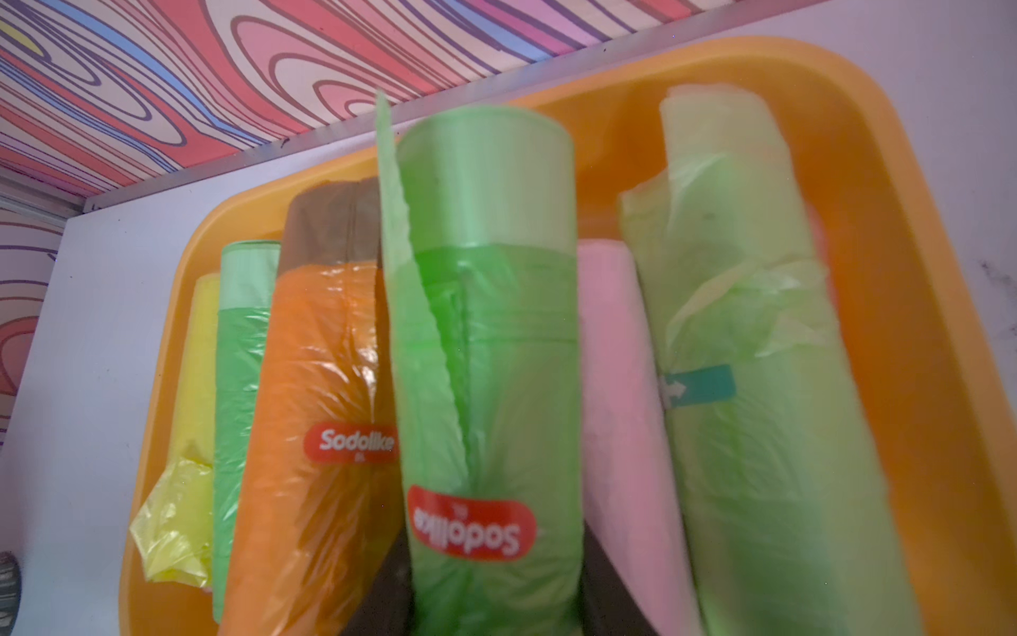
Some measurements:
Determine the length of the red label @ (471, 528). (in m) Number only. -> 0.025
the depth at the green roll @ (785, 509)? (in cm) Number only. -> 9.0
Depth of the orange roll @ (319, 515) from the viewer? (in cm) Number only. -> 9.6
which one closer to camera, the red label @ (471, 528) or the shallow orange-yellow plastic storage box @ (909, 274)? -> red label
